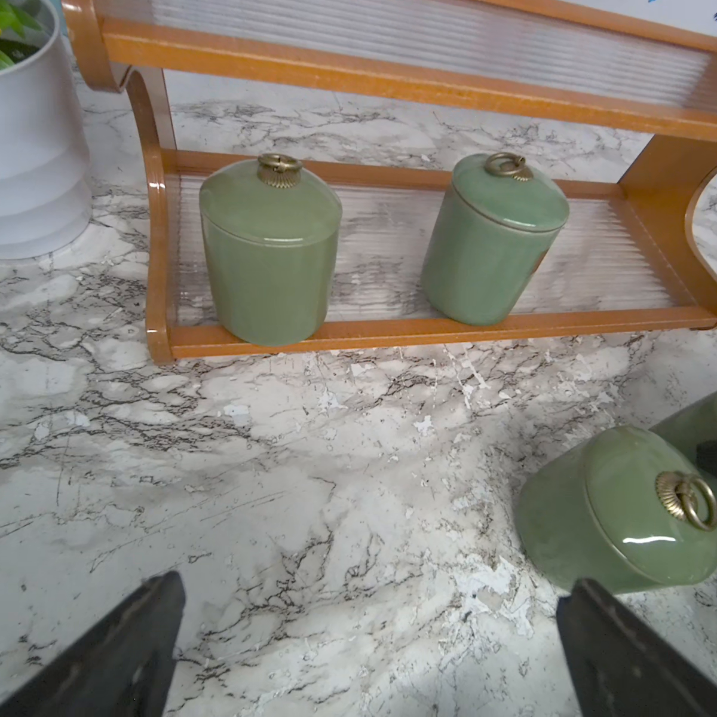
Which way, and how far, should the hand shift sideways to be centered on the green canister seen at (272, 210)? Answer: 1.9in to the left
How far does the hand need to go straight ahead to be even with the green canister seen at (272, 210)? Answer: about 5.9in
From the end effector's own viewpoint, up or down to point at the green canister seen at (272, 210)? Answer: up
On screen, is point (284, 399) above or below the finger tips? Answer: above
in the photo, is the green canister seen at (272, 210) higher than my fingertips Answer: yes
